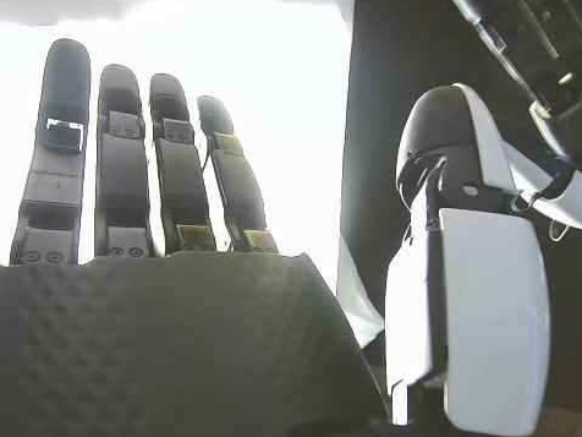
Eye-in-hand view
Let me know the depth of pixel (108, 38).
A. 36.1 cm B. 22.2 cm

A. 36.1 cm

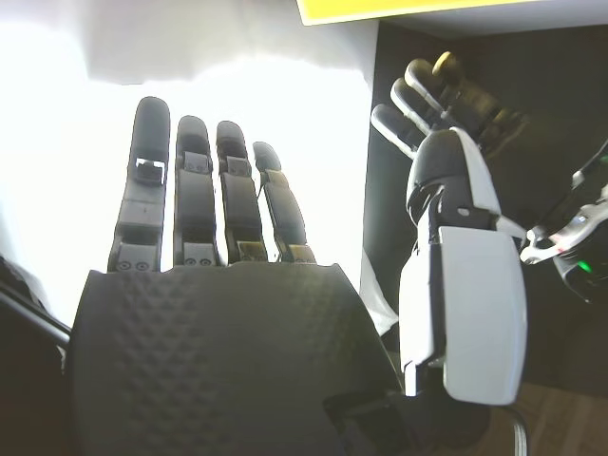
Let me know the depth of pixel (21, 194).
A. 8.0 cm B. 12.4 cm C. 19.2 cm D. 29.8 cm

D. 29.8 cm

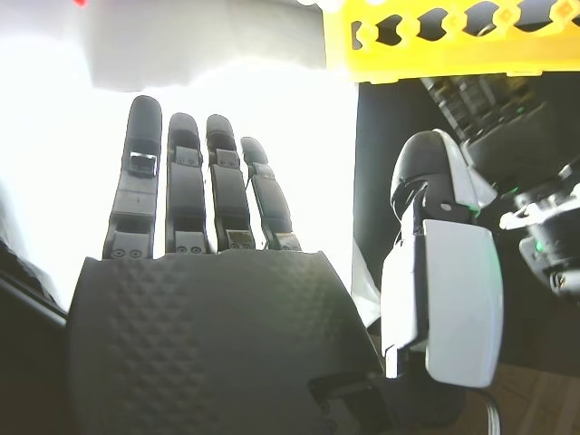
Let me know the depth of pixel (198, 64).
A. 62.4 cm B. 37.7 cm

B. 37.7 cm

